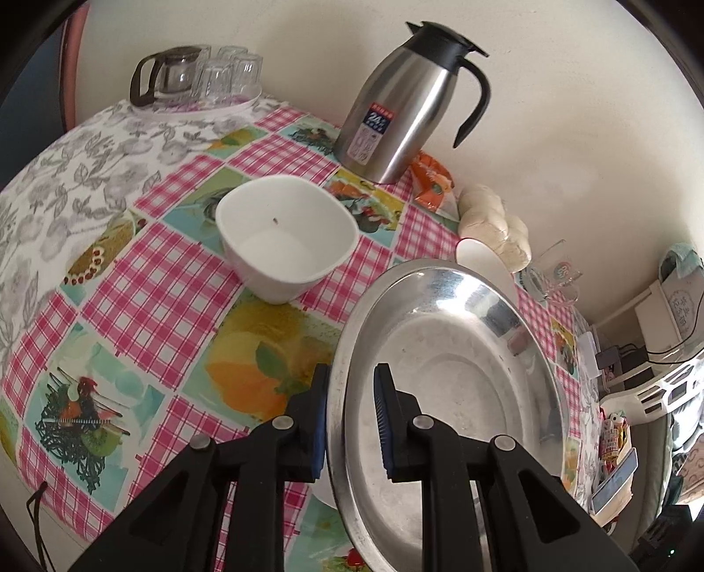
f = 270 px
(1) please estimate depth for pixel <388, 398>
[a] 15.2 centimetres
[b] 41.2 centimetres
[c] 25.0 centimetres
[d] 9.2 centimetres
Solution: [d]
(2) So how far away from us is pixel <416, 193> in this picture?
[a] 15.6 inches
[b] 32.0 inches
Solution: [a]
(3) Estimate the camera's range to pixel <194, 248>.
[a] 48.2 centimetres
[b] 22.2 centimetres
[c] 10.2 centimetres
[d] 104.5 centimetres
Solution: [b]
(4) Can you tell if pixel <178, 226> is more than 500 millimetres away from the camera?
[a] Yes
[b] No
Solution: [b]
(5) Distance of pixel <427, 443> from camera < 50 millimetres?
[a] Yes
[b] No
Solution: [b]
